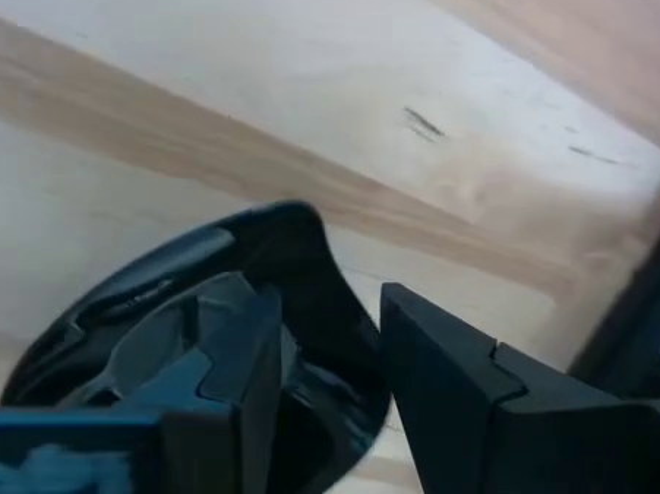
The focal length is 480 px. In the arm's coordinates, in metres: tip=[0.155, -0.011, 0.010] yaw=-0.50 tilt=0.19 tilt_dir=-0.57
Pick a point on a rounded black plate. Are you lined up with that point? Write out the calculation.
Rounded black plate: at (182, 332)
Where the gripper would land: (329, 284)
Error right in the picture ≈ -0.036 m
Error up in the picture ≈ -0.007 m
Picture right, in the arm's axes = (cos(yaw), sin(yaw)) = (cos(-0.50), sin(-0.50)) = (0.878, -0.479)
Picture up, in the arm's axes = (-sin(yaw), cos(yaw)) = (0.479, 0.878)
Move = error right · picture right + error up · picture up = -0.036 · (0.878, -0.479) + (-0.007) · (0.479, 0.878) = (-0.035, 0.011) m
Target = tip + move = (0.155, -0.011) + (-0.035, 0.011) = (0.120, 0.000) m
Distance to move = √((-0.035)² + 0.011²) = 0.037 m
Lined up (within 0.02 m)? 0.037 ≥ 0.02, so no
